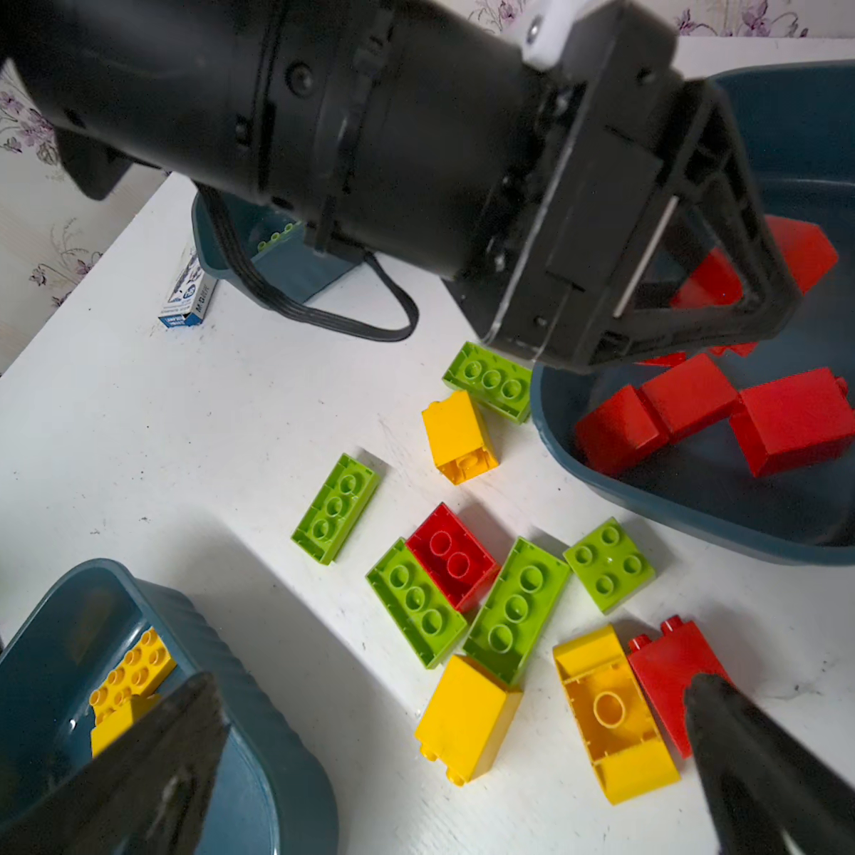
> Is the yellow lego at pixel 628,752 offset to the right relative to the end effector? Return a boolean.
True
> If the goal is alignment with the green brick at pixel 533,577, is the correct sideways move for the gripper right or left?
Right.
> The yellow lego at pixel 628,752 is the target. Which way does the lime green lego at pixel 428,618 have to move in the image to reach it, right or left?
Right.
> Which direction in the image, down or up, should the yellow lego at pixel 628,752 be moved toward the lime green lego at pixel 428,618?
Up.
> The yellow lego at pixel 628,752 doesn't move. Which direction in the frame, up or down, does the green brick at pixel 533,577 have to travel to reach it?
Down.
